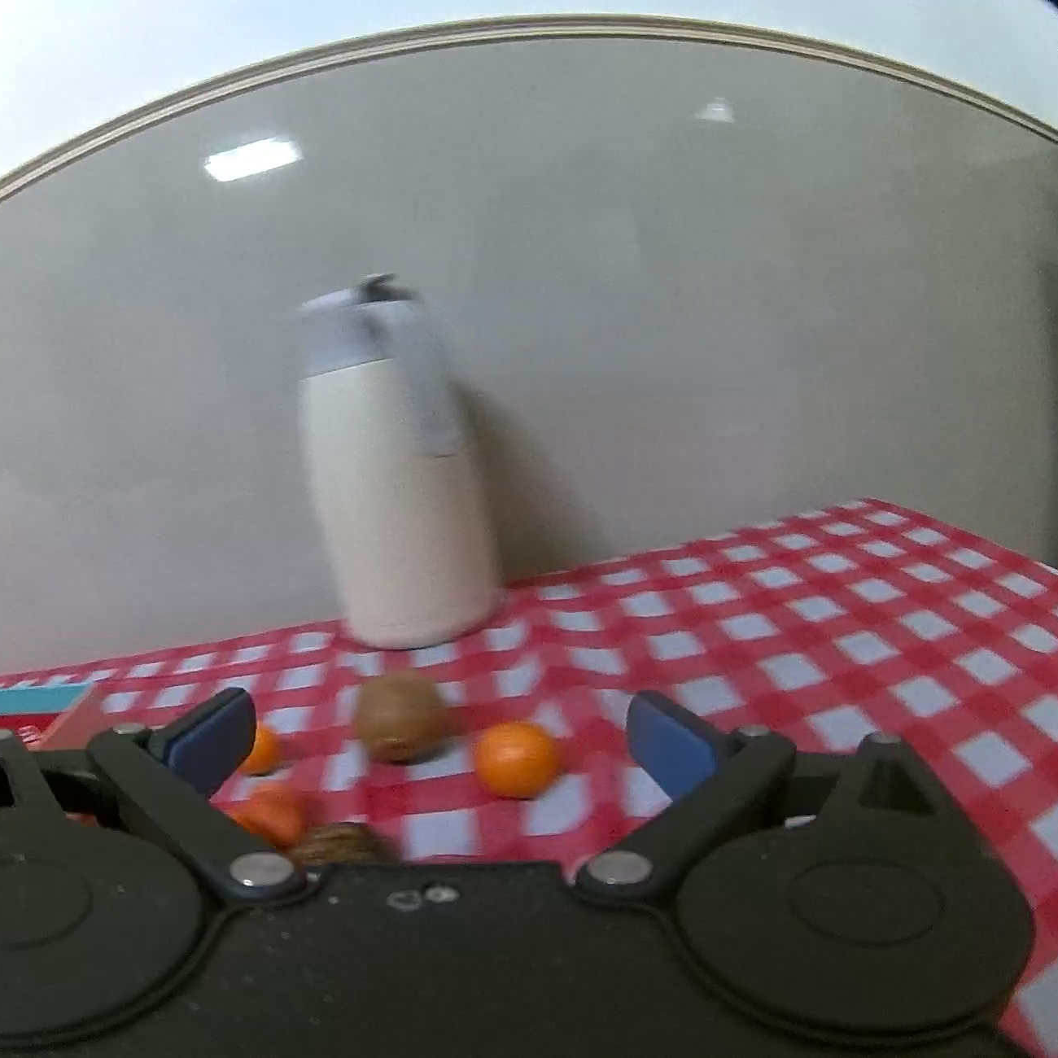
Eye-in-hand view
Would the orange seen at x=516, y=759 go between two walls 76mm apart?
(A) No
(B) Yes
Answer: (B) Yes
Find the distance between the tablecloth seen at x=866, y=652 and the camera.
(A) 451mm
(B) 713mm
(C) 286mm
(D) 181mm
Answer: (C) 286mm
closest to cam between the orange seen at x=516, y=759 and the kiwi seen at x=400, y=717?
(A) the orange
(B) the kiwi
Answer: (A) the orange
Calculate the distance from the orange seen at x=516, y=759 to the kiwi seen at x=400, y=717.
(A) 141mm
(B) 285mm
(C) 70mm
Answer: (C) 70mm
